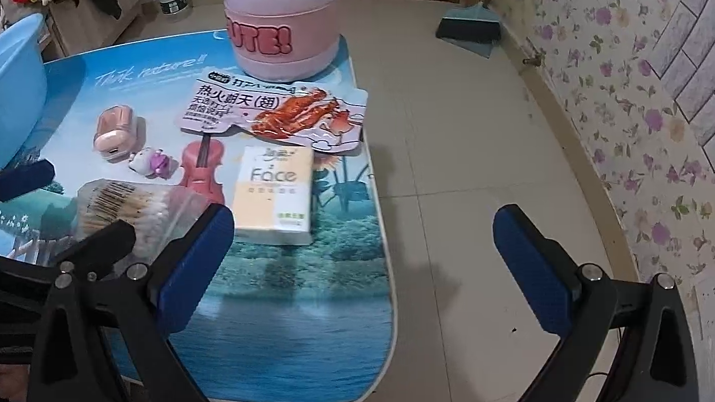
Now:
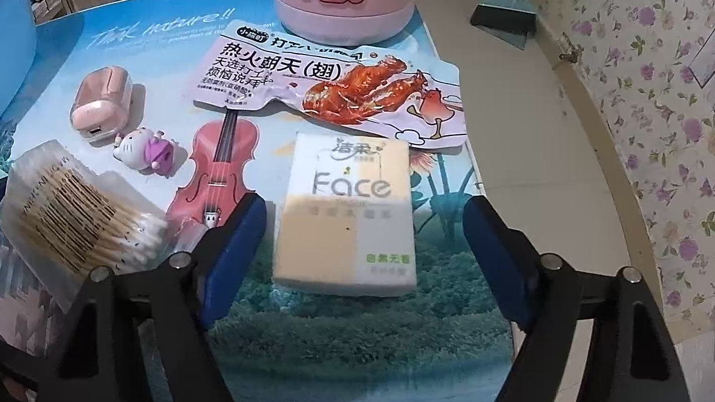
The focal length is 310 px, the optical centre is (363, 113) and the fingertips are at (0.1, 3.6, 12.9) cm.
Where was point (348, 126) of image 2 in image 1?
[281, 139]
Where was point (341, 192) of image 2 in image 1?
[267, 179]
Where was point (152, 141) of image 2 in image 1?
[155, 155]
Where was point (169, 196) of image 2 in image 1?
[168, 190]
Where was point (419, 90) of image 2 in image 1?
[330, 112]
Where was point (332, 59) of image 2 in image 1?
[274, 94]
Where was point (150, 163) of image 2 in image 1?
[155, 170]
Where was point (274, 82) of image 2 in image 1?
[233, 112]
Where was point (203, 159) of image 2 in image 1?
[189, 166]
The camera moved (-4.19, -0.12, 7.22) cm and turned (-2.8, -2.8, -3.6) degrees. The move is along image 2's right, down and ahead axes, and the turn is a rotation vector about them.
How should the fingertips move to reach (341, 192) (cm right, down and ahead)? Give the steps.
Match in image 1: (267, 179)
Lens distortion: too large to triangulate
Estimated depth: about 10.8 cm
Right of the camera = (x - centre x) * depth / focal length = (341 - 363) * 10.8 / 310 = -0.8 cm
Down from the camera = (y - centre y) * depth / focal length = (192 - 113) * 10.8 / 310 = 2.8 cm
From the fingertips = (right, down, depth) - fingertips = (-0.8, 2.8, 10.8) - (0.1, 3.6, 12.9) = (-0.9, -0.8, -2.1) cm
Is that point where the fingertips would close? maybe
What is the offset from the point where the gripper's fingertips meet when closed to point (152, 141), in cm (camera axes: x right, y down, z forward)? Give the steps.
Match in image 1: (155, 155)
Lens distortion: too large to triangulate
Estimated depth: about 11.9 cm
Right of the camera: about -9.7 cm
Down from the camera: about 1.3 cm
From the fingertips = (right, down, depth) - fingertips = (-9.7, 1.3, 11.9) - (0.1, 3.6, 12.9) = (-9.8, -2.3, -1.0) cm
Is that point where the fingertips would close? no
